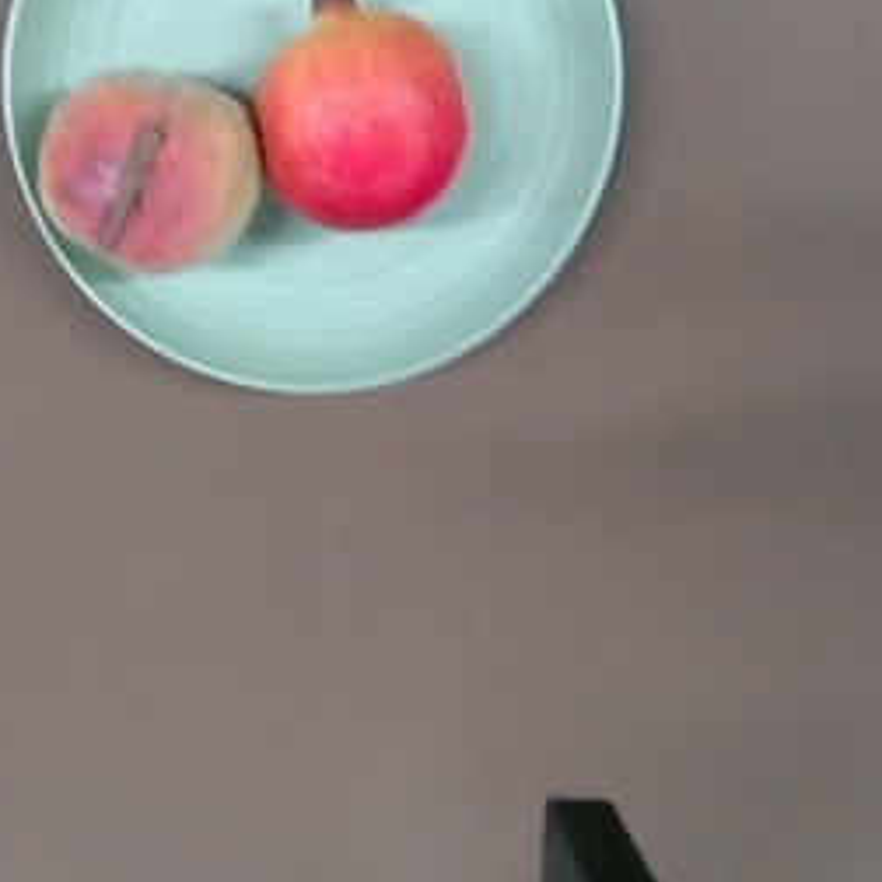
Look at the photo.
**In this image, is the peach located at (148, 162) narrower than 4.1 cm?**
no

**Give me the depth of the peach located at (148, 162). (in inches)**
17.3 in

